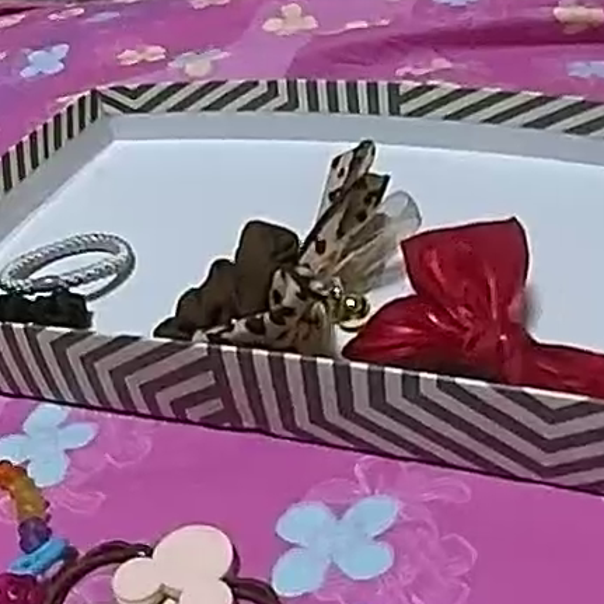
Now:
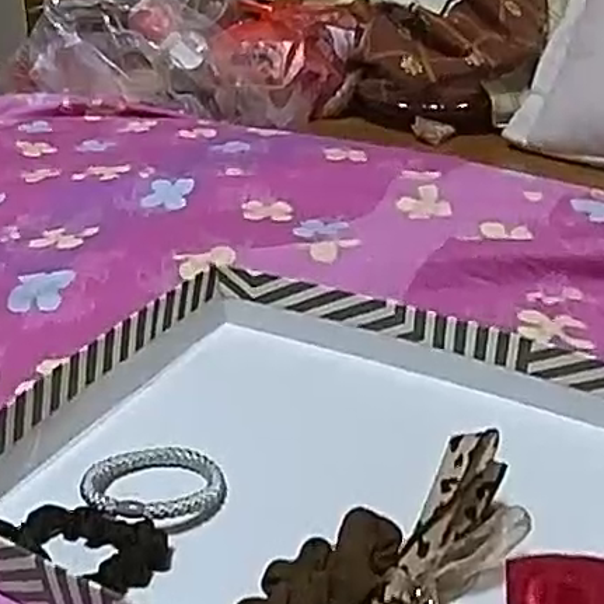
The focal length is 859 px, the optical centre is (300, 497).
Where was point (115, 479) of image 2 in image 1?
[32, 272]
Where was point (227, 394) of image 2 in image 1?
[124, 190]
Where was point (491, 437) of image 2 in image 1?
[367, 149]
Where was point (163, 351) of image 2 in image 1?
[59, 169]
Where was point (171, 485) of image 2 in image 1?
[83, 262]
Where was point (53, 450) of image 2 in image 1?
out of view
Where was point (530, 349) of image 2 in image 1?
[399, 92]
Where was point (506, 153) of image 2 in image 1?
out of view
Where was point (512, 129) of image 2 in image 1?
out of view
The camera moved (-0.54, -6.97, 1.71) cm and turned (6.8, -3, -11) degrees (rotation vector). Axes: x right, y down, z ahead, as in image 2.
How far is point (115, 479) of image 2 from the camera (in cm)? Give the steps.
Same point in image 1: (32, 272)
Lens distortion: too large to triangulate
Depth by eye ≈ 37.3 cm
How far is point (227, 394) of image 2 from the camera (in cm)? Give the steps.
Same point in image 1: (124, 190)
Lens distortion: too large to triangulate
Depth by eye ≈ 42.4 cm
